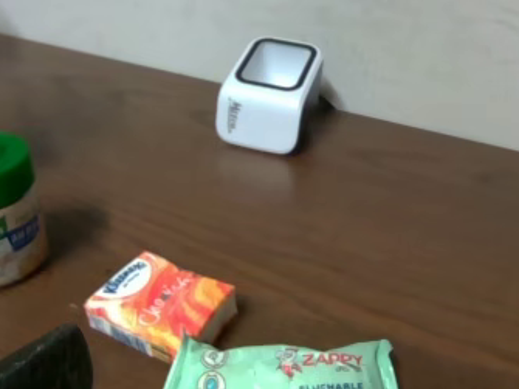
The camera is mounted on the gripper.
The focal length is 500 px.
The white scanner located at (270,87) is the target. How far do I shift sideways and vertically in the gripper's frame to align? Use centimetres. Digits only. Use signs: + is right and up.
(-6.6, -5.8)
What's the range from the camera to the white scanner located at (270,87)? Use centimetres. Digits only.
50.5
